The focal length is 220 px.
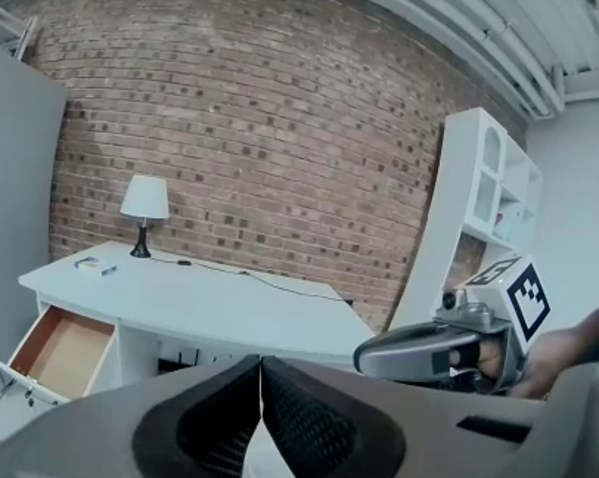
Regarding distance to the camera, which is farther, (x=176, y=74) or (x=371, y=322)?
(x=371, y=322)

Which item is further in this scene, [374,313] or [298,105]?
[374,313]

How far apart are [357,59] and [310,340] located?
4.653 ft

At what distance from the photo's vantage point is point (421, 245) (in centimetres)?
134.0

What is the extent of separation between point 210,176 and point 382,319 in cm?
139.3

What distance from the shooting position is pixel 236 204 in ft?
3.486

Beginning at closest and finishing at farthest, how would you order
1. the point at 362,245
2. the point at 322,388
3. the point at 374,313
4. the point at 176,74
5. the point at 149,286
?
the point at 322,388 < the point at 149,286 < the point at 176,74 < the point at 362,245 < the point at 374,313

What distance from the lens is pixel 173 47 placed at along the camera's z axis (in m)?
0.809

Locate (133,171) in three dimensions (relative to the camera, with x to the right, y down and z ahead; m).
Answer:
(-0.800, -0.344, 0.883)

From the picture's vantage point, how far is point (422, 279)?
4.193 ft

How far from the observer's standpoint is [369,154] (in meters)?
1.205

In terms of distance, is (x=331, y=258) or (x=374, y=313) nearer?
(x=331, y=258)

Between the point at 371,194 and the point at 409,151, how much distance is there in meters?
0.377

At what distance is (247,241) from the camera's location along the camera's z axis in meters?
1.112

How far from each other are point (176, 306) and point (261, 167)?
2.484ft

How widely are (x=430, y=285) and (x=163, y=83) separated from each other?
1.778 m

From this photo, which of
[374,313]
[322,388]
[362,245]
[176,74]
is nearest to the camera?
[322,388]

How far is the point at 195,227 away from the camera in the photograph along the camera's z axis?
1026 mm

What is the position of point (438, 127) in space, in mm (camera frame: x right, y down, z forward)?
(926, -712, 1306)

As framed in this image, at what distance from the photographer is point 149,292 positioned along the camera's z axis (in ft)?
1.985

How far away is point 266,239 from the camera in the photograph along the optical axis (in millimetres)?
1138

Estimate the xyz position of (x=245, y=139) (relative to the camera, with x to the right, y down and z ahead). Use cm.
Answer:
(-24.9, -48.9, 101.3)

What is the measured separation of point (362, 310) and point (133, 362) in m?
1.279
